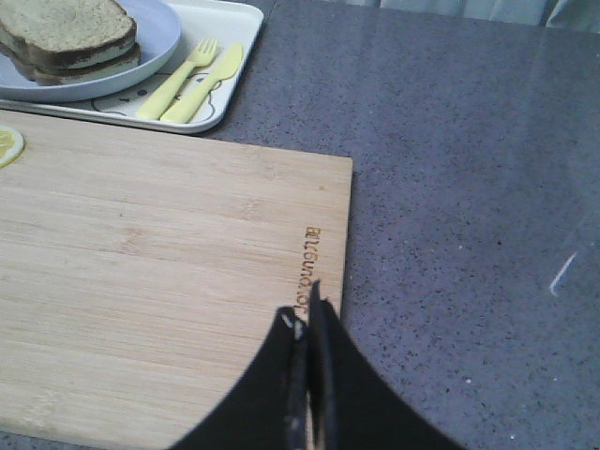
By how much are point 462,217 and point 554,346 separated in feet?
0.375

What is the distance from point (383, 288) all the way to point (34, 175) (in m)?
0.268

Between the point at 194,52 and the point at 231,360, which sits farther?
the point at 194,52

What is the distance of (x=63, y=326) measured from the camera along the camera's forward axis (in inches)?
10.38

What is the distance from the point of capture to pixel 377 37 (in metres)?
0.584

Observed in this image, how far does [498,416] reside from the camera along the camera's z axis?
26.1cm

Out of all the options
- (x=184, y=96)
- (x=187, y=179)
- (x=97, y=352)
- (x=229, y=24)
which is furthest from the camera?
(x=229, y=24)

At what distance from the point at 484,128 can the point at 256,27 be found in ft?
0.952

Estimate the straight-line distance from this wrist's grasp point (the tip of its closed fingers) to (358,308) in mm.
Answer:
193

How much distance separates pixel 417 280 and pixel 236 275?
126mm

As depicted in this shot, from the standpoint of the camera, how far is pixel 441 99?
0.492m

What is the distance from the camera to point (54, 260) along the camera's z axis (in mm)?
295

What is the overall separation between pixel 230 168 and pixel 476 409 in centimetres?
23.6

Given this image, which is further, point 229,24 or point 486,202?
point 229,24

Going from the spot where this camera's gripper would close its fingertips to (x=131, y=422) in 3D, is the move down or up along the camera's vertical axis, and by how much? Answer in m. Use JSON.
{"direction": "down", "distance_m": 0.071}

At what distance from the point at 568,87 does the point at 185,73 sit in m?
0.426

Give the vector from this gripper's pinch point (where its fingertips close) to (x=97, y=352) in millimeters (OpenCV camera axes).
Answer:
(-112, 44, 138)

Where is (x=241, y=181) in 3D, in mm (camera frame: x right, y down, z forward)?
(-43, -25, 356)

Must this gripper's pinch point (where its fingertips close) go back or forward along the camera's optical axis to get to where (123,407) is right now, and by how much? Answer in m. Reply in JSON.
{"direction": "forward", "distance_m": 0.119}

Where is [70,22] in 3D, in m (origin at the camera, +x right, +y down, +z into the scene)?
(-0.208, -0.177, 0.428)

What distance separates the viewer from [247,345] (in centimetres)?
26.2

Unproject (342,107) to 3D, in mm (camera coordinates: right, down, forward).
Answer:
(46, -108, 468)

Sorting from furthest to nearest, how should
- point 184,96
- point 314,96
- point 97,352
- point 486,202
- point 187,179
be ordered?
point 314,96
point 184,96
point 486,202
point 187,179
point 97,352

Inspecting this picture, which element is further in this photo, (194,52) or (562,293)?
(194,52)

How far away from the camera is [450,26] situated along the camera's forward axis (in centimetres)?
62.2

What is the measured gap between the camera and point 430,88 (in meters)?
0.506

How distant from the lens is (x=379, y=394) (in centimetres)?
7.5
